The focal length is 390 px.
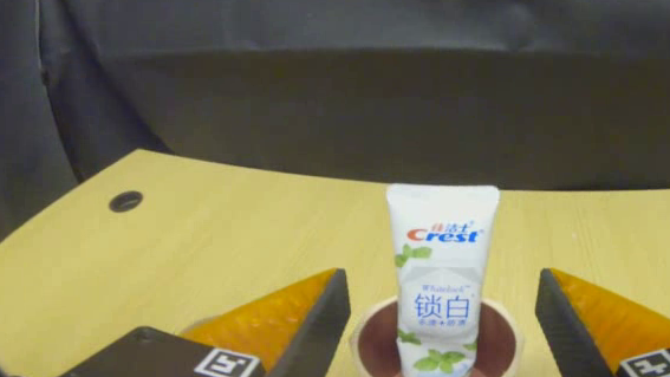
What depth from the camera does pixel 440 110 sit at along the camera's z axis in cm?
41.8

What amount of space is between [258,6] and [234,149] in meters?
0.24

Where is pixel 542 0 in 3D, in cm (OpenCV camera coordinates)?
(19.5, -20.8, 29.8)

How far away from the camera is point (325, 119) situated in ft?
1.59

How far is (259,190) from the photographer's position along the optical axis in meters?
0.49

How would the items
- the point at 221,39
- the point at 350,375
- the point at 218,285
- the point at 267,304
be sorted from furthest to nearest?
the point at 221,39 → the point at 218,285 → the point at 350,375 → the point at 267,304

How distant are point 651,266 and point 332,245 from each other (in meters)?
0.30

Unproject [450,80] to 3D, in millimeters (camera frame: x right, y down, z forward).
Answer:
(123, -132, 391)

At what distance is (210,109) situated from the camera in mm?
557

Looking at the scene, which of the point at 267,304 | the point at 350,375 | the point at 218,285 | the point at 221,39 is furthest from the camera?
the point at 221,39

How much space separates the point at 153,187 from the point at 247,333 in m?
0.48

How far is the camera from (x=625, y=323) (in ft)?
0.28

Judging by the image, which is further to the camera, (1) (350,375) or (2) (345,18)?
(2) (345,18)

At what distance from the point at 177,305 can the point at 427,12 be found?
40.4 centimetres

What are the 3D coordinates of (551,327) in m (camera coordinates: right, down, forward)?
(0.072, 0.059, 0.115)

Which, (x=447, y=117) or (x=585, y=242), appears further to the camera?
(x=447, y=117)

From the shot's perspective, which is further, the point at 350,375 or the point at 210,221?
the point at 210,221

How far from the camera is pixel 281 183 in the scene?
0.50 meters

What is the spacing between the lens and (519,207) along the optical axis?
0.39 metres

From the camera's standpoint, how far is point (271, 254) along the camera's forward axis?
368mm

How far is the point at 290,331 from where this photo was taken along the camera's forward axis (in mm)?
111

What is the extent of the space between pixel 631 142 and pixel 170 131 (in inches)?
26.57

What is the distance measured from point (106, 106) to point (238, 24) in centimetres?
32.2
